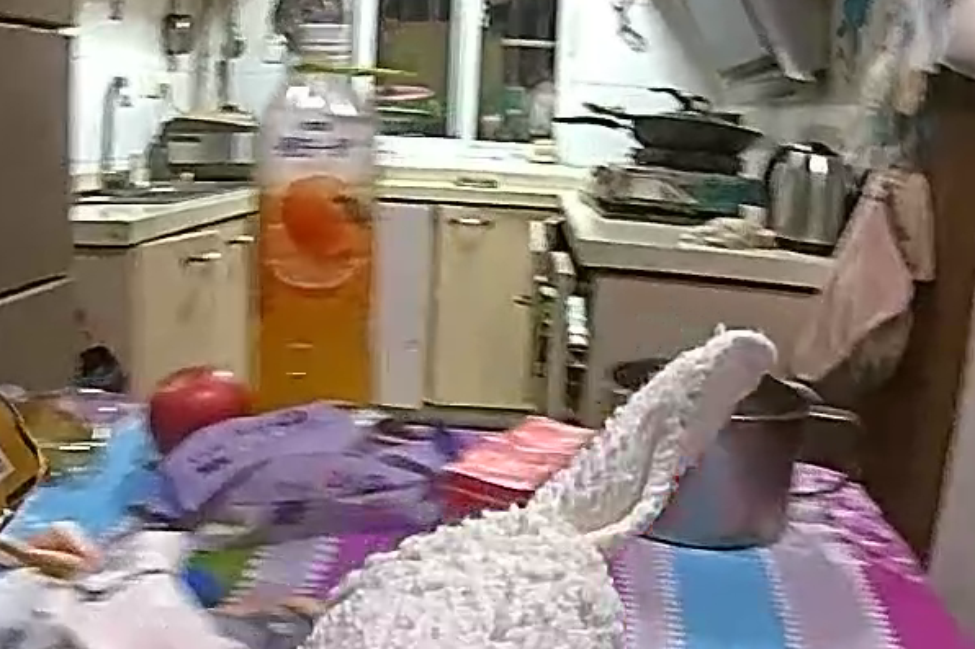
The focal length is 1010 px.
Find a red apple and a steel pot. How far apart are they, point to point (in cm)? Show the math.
Red apple: at (193, 398), depth ≈ 64.9 cm
Steel pot: at (730, 501), depth ≈ 58.2 cm
Gap in the image plane ≈ 34.0 cm
Depth gap = 64.9 − 58.2 = 6.7 cm
Distance = √(gap in the image plane² + depth gap²) = √(34.0² + 6.7²) = 34.7 cm
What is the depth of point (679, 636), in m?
0.491
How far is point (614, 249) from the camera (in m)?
1.650
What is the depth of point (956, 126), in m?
1.284
